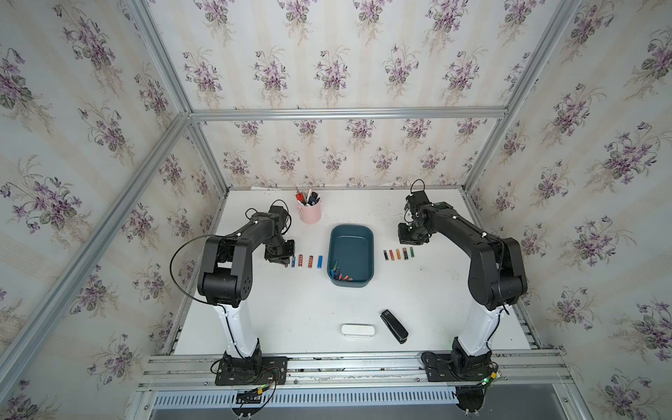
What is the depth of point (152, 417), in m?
0.688
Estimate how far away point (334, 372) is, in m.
0.759
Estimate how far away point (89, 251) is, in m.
0.559
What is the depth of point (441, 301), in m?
0.907
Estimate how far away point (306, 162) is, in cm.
115.8
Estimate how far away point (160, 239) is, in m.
0.836
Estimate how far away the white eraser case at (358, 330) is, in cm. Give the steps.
Edge pixels: (341, 330), (375, 330)
Actual span ≈ 10.7 cm
Span in the image = 375 - 341 = 34 px
Focal length ≈ 260 px
Depth = focal length * actual span / span in the image = 260 * 10.7 / 34 = 81.8 cm
